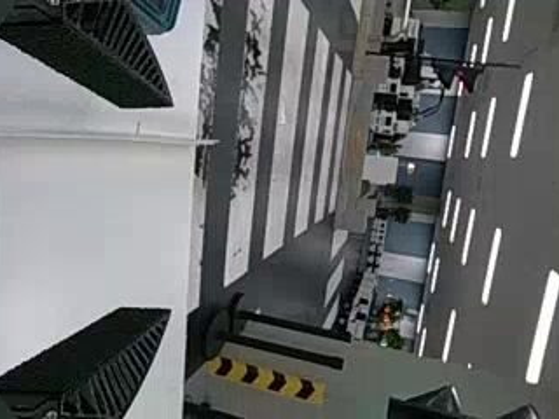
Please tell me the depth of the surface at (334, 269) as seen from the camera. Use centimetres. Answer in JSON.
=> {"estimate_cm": 765.8}
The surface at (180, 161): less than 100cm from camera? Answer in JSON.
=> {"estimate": true}
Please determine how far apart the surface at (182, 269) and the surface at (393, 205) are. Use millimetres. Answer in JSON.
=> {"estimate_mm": 14178}
